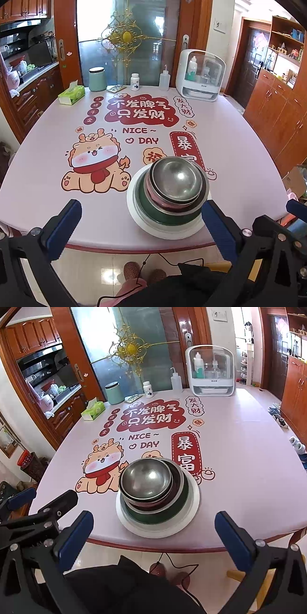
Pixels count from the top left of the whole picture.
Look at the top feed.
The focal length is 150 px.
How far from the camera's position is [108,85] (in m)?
0.86

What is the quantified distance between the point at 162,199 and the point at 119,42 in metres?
0.88

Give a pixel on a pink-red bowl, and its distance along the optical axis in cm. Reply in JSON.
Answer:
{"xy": [150, 191], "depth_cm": 28.6}

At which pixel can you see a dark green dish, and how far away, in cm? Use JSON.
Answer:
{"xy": [143, 201], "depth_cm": 32.5}

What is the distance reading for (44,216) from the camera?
280mm

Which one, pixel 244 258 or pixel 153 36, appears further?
pixel 153 36

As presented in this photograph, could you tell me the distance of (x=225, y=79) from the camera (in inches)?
115.30

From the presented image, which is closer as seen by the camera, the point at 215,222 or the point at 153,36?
the point at 215,222

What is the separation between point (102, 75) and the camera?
28.07 inches

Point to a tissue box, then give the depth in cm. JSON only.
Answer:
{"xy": [71, 94], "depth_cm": 62.8}

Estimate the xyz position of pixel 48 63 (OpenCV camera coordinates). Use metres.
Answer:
(-1.565, -1.437, 1.481)

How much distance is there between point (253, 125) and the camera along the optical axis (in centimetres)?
195.7

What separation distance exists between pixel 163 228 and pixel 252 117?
2.47 meters

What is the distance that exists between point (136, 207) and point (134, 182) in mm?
71

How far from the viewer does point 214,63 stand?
2.165 ft

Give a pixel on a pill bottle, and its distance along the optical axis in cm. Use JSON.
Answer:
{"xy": [135, 81], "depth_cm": 75.8}

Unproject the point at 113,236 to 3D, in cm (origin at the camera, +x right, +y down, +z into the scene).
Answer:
(-9.0, 19.2, 28.9)

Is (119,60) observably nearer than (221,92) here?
Yes

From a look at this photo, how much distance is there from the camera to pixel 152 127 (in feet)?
1.87

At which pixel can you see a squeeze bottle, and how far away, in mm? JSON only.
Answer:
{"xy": [164, 78], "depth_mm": 783}

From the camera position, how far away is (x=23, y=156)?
39.5cm

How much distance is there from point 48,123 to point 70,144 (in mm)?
224

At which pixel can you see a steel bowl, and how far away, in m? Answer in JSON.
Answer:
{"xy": [176, 179], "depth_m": 0.301}
